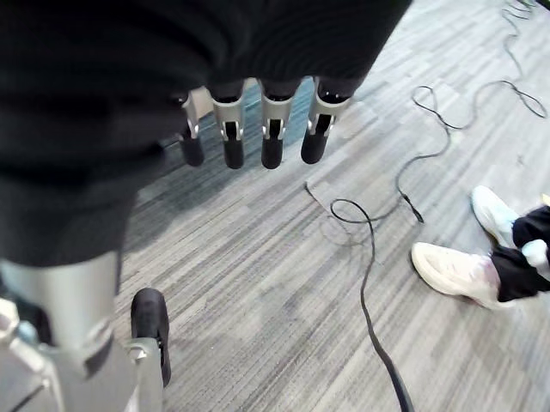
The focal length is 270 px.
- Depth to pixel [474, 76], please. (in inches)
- 46.3 inches
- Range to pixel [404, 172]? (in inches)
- 34.4 inches
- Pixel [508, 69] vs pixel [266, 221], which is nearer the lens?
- pixel [266, 221]
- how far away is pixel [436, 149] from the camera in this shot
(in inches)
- 37.1 inches
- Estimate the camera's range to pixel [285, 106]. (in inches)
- 6.0 inches
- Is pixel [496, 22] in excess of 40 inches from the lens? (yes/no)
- yes
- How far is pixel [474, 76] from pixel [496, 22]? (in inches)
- 25.5 inches
